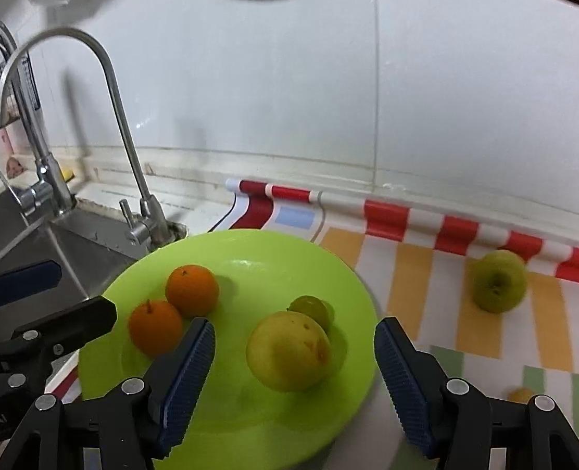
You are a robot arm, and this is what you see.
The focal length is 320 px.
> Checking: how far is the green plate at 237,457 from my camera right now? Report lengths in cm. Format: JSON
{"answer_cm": 14.0}
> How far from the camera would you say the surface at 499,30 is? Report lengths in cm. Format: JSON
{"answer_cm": 16.8}
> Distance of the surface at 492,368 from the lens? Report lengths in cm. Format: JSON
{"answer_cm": 17.9}
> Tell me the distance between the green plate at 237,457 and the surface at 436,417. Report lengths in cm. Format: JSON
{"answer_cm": 12.4}
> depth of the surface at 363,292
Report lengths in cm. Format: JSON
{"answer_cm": 22.7}
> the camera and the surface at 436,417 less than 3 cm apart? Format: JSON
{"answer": false}
